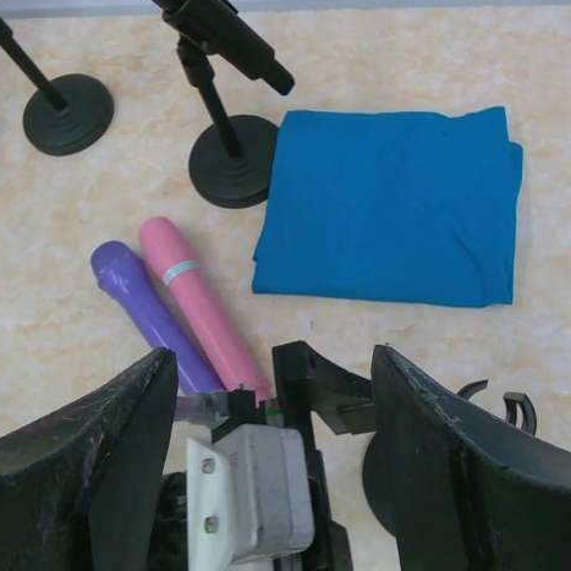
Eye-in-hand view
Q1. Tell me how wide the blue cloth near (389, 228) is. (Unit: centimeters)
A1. about 23 cm

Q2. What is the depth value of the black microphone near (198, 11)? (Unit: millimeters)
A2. about 386 mm

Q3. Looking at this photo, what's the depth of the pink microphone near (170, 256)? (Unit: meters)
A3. about 0.51 m

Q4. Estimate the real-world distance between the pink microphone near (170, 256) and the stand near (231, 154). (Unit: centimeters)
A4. about 13 cm

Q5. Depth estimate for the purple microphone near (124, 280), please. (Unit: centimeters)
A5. about 50 cm

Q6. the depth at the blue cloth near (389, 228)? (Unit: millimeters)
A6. about 507 mm

